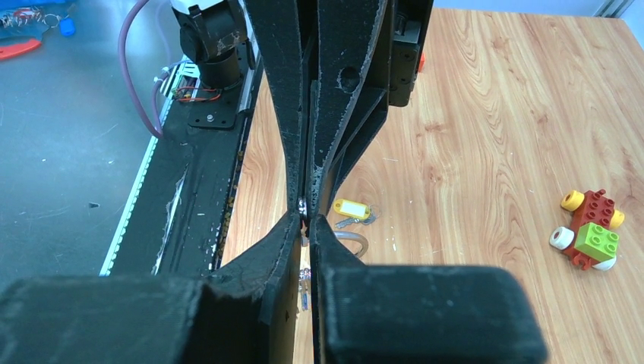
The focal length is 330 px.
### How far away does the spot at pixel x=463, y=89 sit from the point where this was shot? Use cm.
55.0 centimeters.

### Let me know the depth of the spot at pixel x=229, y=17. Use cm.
42.3 centimeters.

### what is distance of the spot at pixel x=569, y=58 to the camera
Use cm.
59.8 centimeters.

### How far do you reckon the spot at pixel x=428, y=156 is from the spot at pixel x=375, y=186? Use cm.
9.8 centimeters.

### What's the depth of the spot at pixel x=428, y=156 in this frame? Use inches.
18.9 inches.

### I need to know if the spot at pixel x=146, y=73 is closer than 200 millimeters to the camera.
No.

